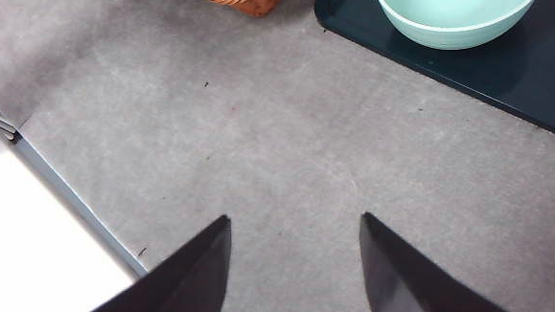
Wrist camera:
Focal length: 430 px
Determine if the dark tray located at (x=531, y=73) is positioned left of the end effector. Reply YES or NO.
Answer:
NO
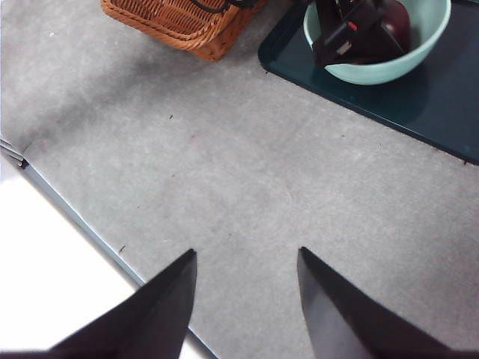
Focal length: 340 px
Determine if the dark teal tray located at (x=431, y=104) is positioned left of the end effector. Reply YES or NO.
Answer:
NO
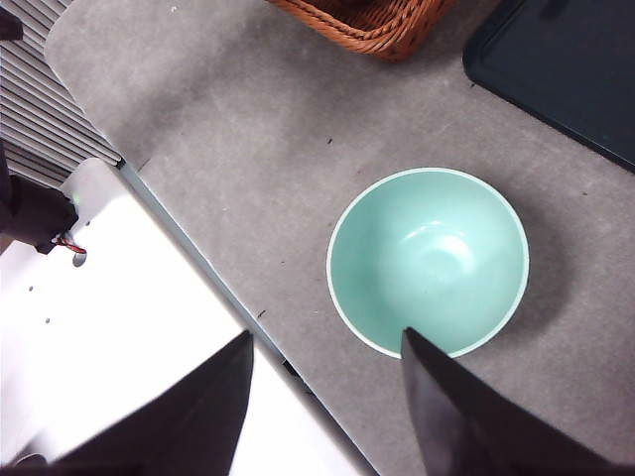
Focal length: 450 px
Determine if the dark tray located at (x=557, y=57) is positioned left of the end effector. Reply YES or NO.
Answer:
NO
